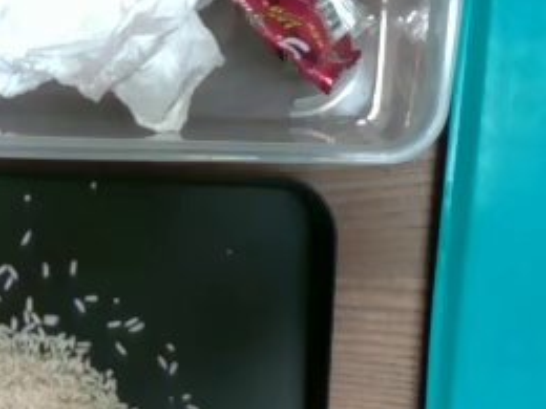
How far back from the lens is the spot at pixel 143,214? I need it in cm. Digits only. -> 31.9
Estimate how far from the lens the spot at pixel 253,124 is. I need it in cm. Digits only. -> 30.8
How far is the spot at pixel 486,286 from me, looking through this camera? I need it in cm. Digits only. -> 31.5
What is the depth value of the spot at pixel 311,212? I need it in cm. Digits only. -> 31.5
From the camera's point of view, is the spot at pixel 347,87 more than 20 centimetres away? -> yes
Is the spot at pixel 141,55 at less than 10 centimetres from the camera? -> no
